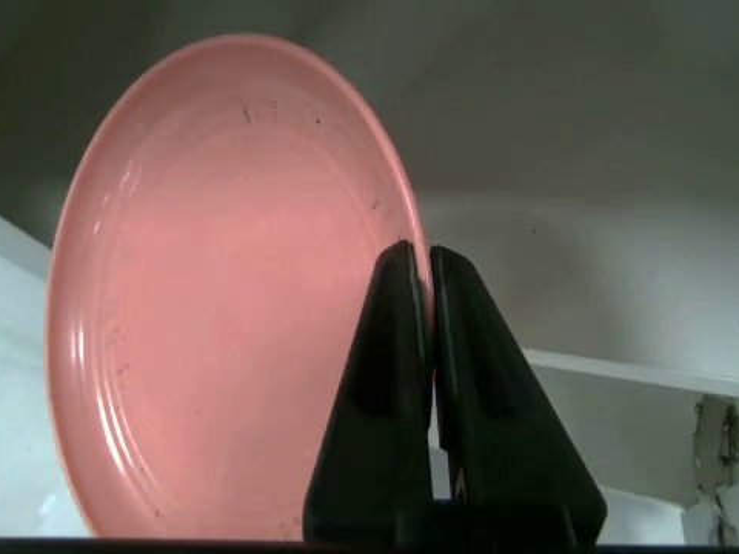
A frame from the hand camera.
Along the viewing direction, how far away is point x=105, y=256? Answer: Roughly 22.8 centimeters.
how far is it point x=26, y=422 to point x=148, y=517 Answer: Roughly 78.1 centimeters.
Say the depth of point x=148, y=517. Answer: 20.3 centimeters, roughly.
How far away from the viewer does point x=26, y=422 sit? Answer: Around 81.7 centimeters.
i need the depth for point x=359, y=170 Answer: Approximately 16.0 centimeters.
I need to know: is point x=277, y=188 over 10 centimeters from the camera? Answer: yes
